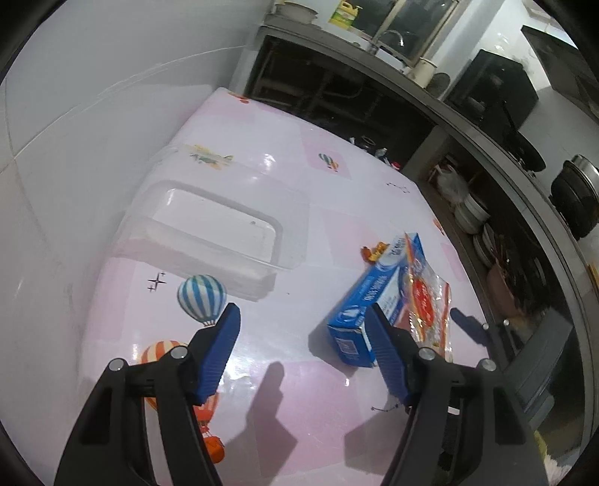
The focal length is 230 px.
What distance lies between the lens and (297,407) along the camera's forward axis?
15.0 cm

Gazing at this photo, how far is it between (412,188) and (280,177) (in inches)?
15.53

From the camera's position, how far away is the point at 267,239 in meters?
0.240

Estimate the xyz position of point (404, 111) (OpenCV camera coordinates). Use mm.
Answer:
(687, -928, 1197)

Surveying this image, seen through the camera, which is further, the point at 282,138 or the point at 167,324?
the point at 282,138

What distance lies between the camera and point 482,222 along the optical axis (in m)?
0.803

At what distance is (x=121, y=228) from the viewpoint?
172 millimetres

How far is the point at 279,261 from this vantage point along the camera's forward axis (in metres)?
0.229

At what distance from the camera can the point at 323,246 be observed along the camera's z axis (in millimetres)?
269

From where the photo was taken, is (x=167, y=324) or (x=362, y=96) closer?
(x=167, y=324)

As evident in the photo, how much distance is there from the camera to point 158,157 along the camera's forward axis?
0.245m

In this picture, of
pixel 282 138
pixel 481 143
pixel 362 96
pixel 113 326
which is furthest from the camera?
pixel 362 96

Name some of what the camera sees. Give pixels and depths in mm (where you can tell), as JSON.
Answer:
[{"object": "empty clear plastic tray", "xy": [217, 232]}, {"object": "bag", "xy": [427, 299], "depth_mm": 253}, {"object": "white wall", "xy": [94, 131]}, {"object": "carton", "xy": [374, 299]}]

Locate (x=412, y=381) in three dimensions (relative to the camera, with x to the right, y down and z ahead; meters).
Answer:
(0.038, 0.043, 0.062)

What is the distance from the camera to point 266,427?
0.432 feet

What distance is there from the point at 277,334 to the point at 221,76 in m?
0.709

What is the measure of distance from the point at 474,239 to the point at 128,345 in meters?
1.165

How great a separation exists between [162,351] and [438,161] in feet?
4.201
